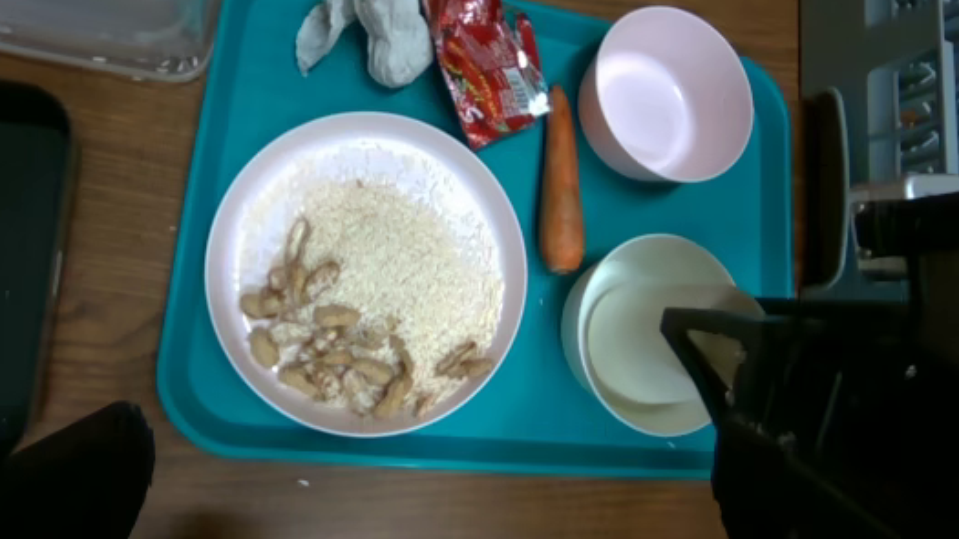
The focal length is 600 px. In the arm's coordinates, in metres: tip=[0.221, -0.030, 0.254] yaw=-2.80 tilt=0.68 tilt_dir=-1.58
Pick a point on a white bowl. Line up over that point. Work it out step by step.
White bowl: pixel (665, 99)
Spot straight below the gripper: (310, 359)
Offset right in the image ≈ 0.243 m
Offset up in the image ≈ 0.183 m
Image right, in the arm's axes = (cos(yaw), sin(yaw)) = (cos(-2.80), sin(-2.80)) = (-0.942, -0.335)
Image up, in the arm's axes = (-sin(yaw), cos(yaw)) = (0.335, -0.942)
Move = offset right × image right + offset up × image up = 0.243 × (-0.942, -0.335) + 0.183 × (0.335, -0.942) = (-0.168, -0.254) m
Target = tip + move = (0.221, -0.030) + (-0.168, -0.254) = (0.053, -0.284) m
Length of the move = √((-0.168)² + (-0.254)²) = 0.305 m
Lined up before moving (within 0.02 m)? 0.305 ≥ 0.02, so no
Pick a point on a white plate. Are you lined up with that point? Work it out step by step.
White plate: pixel (353, 145)
Spot straight below the gripper: (310, 359)
Offset right in the image ≈ 0.020 m
Offset up in the image ≈ 0.125 m
Image right, in the arm's axes = (cos(yaw), sin(yaw)) = (cos(-2.80), sin(-2.80)) = (-0.942, -0.335)
Image up, in the arm's axes = (-sin(yaw), cos(yaw)) = (0.335, -0.942)
Move = offset right × image right + offset up × image up = 0.020 × (-0.942, -0.335) + 0.125 × (0.335, -0.942) = (0.023, -0.124) m
Target = tip + move = (0.221, -0.030) + (0.023, -0.124) = (0.244, -0.154) m
Length of the move = √(0.023² + (-0.124)²) = 0.126 m
Lined up (within 0.02 m)? 0.126 ≥ 0.02, so no
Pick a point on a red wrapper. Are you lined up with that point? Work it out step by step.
Red wrapper: pixel (492, 72)
Spot straight below the gripper: (310, 359)
Offset right in the image ≈ 0.104 m
Offset up in the image ≈ 0.179 m
Image right, in the arm's axes = (cos(yaw), sin(yaw)) = (cos(-2.80), sin(-2.80)) = (-0.942, -0.335)
Image up, in the arm's axes = (-sin(yaw), cos(yaw)) = (0.335, -0.942)
Move = offset right × image right + offset up × image up = 0.104 × (-0.942, -0.335) + 0.179 × (0.335, -0.942) = (-0.038, -0.203) m
Target = tip + move = (0.221, -0.030) + (-0.038, -0.203) = (0.183, -0.233) m
Length of the move = √((-0.038)² + (-0.203)²) = 0.207 m
Lined up (within 0.02 m)? 0.207 ≥ 0.02, so no
